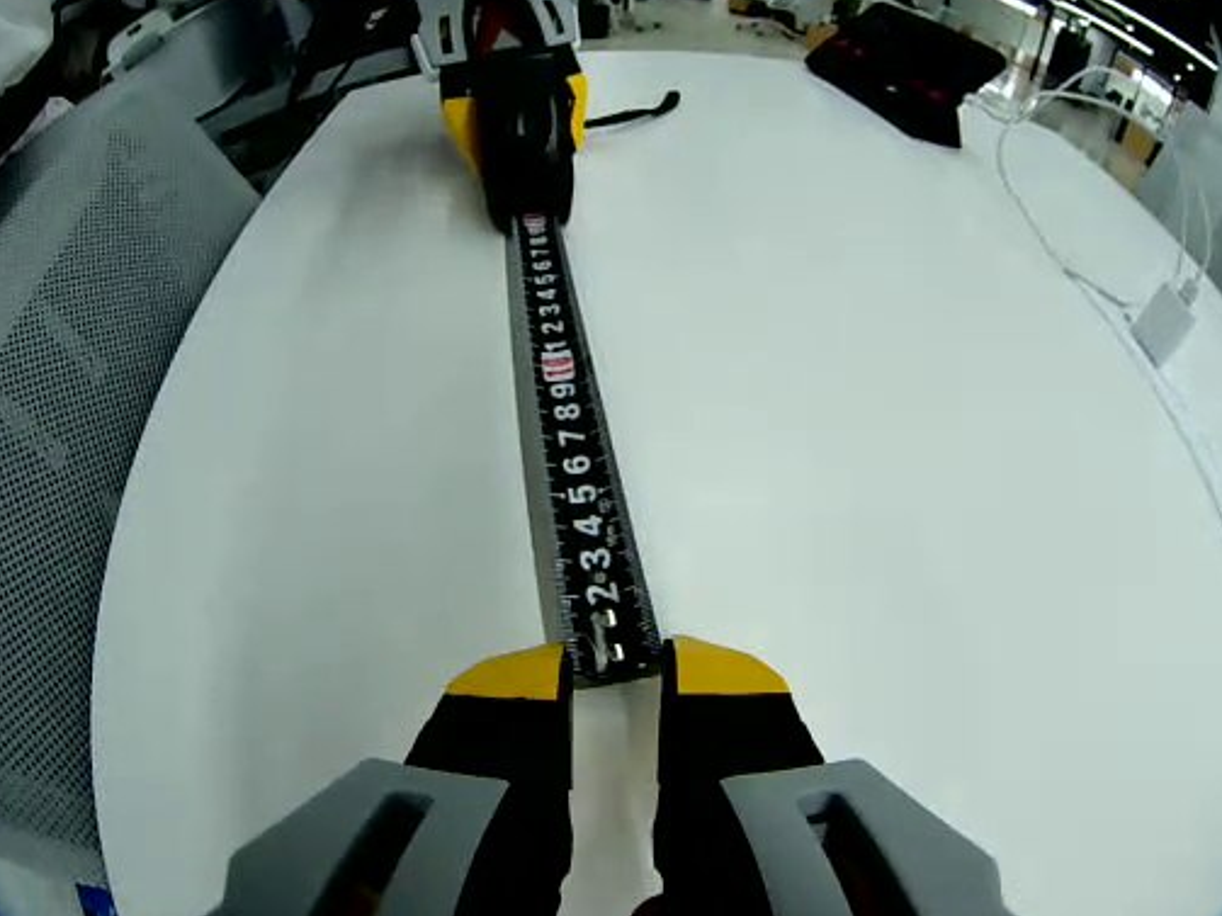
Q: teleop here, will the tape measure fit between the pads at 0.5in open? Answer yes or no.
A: No
